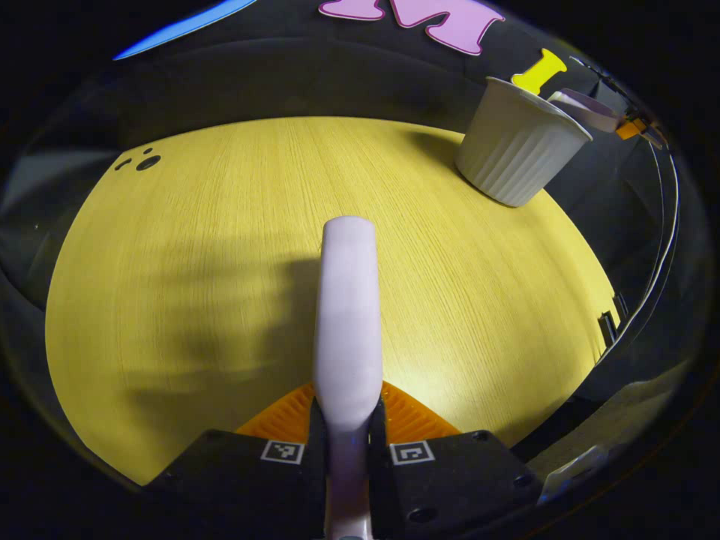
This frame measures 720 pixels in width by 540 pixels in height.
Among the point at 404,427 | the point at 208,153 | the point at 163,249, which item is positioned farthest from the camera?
the point at 208,153

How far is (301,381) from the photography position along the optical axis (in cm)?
18.7

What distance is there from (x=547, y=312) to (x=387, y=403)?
34.3 cm

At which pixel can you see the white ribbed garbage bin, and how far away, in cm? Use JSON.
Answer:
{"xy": [516, 146], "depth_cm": 29.4}

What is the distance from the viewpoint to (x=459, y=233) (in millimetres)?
329

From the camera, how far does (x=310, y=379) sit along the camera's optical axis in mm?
188

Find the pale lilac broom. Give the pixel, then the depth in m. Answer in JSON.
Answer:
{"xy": [349, 315], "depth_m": 0.126}

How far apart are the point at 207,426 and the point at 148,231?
27.2cm

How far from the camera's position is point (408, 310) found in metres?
0.246

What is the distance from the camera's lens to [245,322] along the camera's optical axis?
202mm

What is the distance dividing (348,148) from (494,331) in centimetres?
41.1

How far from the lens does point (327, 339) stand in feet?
0.392

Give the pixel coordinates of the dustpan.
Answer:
(581, 109)

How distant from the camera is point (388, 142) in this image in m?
0.439

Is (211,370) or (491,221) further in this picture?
(491,221)

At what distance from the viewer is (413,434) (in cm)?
7.9

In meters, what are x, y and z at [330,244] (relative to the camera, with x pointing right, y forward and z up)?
(-0.019, 0.154, 0.019)

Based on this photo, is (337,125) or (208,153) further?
(337,125)

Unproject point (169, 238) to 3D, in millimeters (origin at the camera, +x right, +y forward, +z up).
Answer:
(-231, 223, 46)

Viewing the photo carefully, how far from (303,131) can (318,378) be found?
48.8 cm

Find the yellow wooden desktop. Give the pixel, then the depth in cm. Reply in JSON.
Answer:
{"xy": [225, 247], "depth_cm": 23.5}
